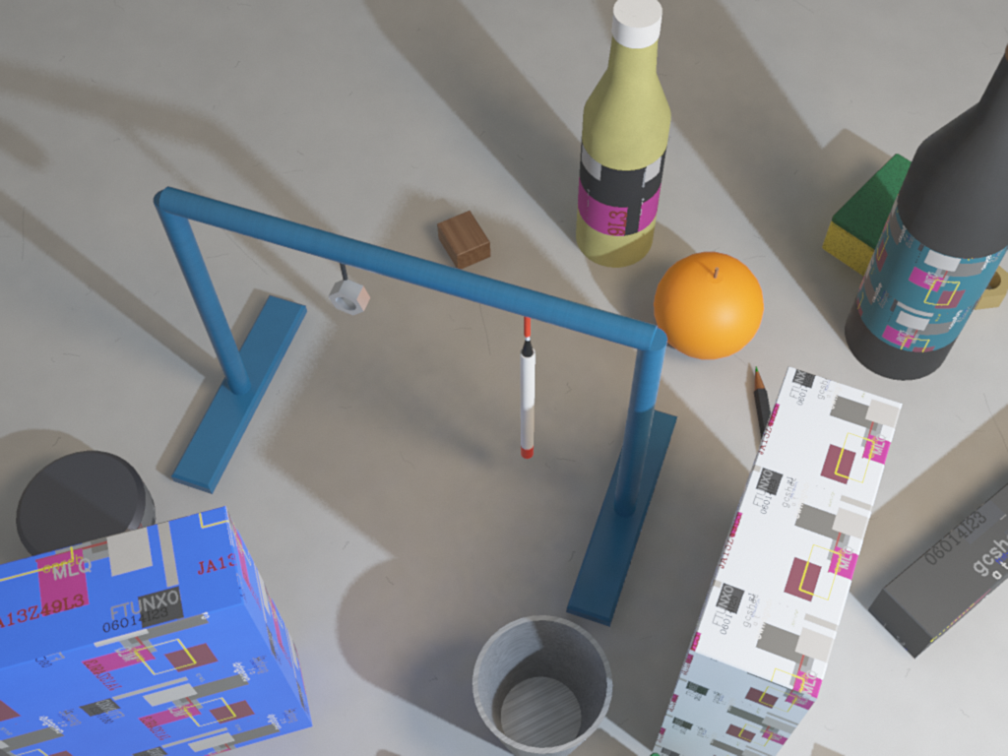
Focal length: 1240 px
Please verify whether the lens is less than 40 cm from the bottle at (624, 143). No
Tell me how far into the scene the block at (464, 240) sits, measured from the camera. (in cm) Looks like 93.9 cm.
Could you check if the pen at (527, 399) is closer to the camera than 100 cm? Yes
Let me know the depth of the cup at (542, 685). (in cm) Roughly 78.2 cm.
